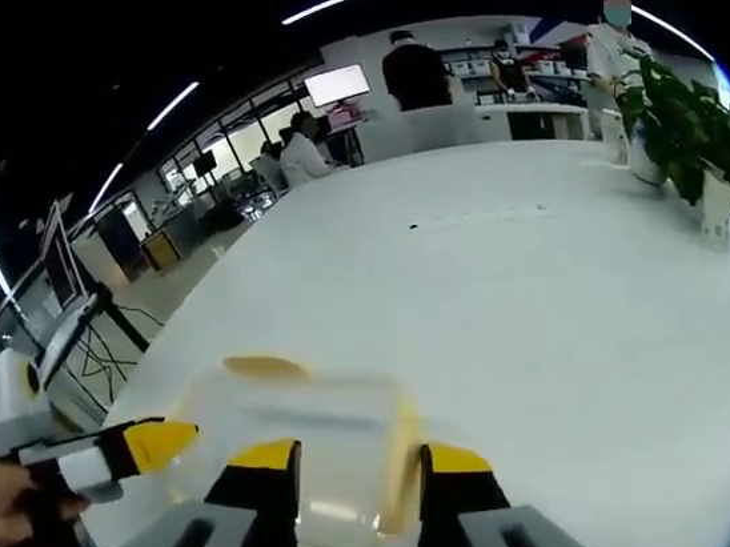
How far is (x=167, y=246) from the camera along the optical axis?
11.356 ft

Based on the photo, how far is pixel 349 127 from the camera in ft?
7.897

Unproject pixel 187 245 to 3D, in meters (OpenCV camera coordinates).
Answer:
(-2.709, -0.504, 3.656)

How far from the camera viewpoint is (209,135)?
13.811 ft

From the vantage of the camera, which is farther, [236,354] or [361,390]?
[236,354]

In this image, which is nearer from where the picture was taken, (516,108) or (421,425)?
(421,425)

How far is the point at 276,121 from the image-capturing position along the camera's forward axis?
4245 millimetres

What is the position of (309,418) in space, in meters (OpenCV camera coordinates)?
(-0.045, 0.117, 0.201)

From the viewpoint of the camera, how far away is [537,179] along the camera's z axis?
462 mm

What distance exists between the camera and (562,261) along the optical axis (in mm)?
256

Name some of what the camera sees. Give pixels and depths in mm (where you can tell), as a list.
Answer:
- green plant [694,136]
- container [347,453]: 155 mm

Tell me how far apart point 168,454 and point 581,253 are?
16.59 inches

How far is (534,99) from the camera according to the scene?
2515 millimetres

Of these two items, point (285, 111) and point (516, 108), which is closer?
point (516, 108)

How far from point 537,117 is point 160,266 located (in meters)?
5.743

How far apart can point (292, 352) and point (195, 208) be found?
4644mm

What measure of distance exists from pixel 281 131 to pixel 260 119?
0.686 metres

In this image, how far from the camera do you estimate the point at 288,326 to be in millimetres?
316
